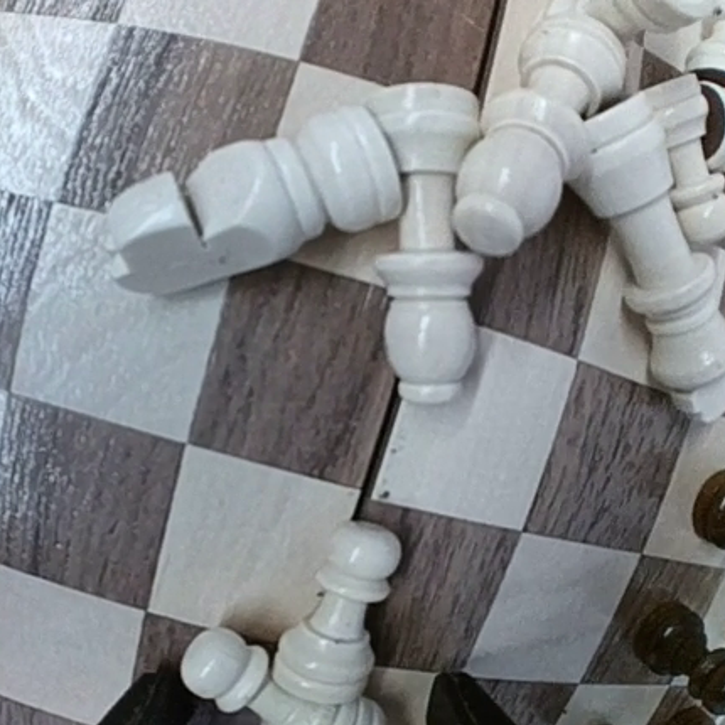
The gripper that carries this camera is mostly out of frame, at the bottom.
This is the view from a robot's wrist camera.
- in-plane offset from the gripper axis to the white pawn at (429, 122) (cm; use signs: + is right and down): [1, -9]
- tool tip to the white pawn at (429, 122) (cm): 9
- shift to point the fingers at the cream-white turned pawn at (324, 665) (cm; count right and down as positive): [0, -2]
